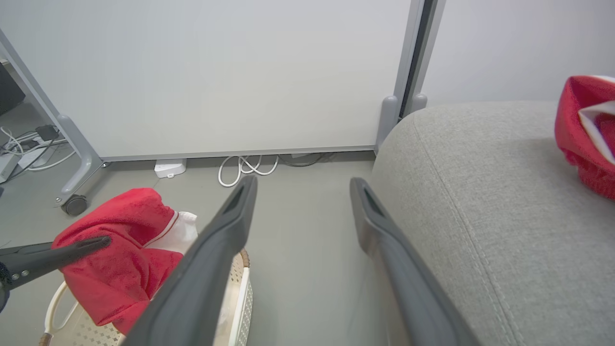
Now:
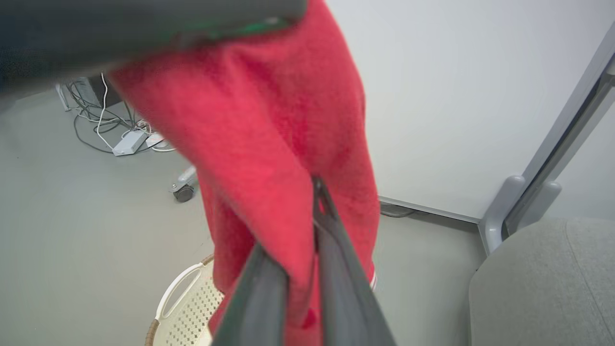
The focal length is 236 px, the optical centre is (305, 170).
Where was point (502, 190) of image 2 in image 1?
[383, 112]
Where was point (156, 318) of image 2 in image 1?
[47, 331]
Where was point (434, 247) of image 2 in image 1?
[343, 181]
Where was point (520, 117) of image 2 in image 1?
[375, 39]
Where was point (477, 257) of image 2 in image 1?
hidden
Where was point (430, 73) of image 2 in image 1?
[285, 10]
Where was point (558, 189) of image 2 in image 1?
[425, 99]
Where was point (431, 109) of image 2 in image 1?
[299, 47]
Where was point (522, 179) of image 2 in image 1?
[394, 98]
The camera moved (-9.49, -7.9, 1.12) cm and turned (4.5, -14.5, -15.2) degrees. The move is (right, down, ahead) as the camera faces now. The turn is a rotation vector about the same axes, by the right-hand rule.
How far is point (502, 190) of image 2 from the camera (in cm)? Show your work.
Same point in image 1: (383, 112)
Lens distortion: too large to triangulate
Depth ≈ 57.4 cm
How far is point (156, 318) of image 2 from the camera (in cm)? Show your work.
Same point in image 1: (47, 331)
Lens distortion: too large to triangulate
Depth ≈ 37.6 cm
